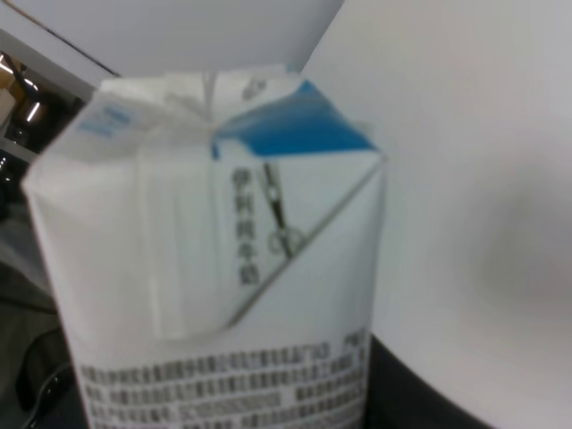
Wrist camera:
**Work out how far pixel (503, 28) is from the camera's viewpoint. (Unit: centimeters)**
50.5 centimeters

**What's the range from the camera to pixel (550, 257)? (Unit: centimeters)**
38.4 centimeters

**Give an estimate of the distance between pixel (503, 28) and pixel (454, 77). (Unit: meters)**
0.058 meters

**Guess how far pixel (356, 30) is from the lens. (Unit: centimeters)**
68.8 centimeters

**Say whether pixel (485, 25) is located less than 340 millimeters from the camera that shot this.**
no

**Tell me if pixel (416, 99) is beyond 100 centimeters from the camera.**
no

